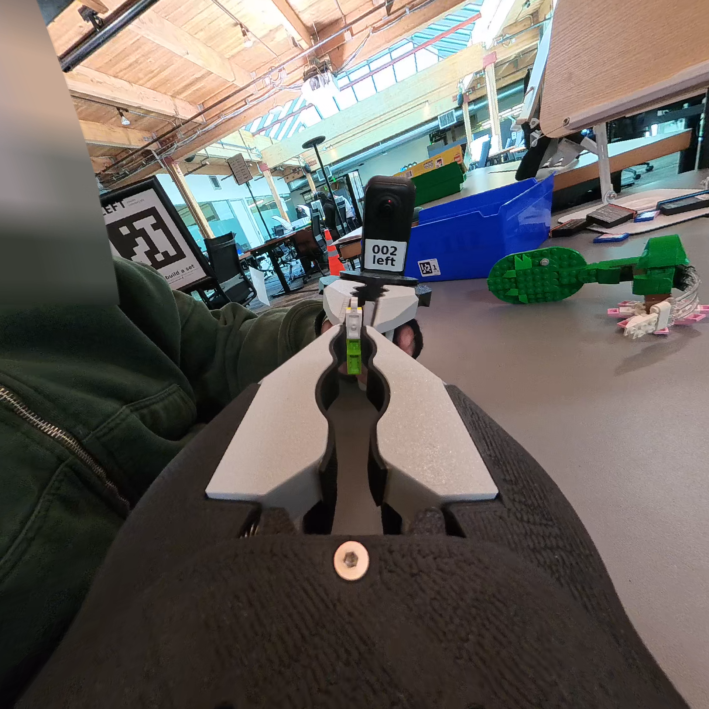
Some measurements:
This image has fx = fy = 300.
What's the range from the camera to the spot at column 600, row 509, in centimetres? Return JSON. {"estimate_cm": 15}
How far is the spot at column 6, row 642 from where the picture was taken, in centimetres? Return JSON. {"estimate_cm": 15}
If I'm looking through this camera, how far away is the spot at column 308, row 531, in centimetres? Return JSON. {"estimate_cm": 19}
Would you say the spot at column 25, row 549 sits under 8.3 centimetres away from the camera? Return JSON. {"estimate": false}
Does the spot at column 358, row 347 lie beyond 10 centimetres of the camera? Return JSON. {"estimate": true}
